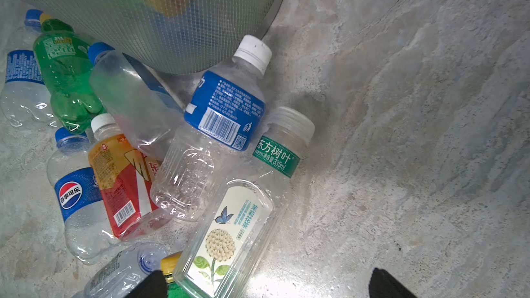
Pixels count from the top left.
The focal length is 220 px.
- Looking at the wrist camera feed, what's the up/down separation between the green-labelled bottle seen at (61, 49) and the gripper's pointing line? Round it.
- Up 8 cm.
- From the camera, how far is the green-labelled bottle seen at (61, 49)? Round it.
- ~25 cm.
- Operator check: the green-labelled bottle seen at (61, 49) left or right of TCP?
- Left.
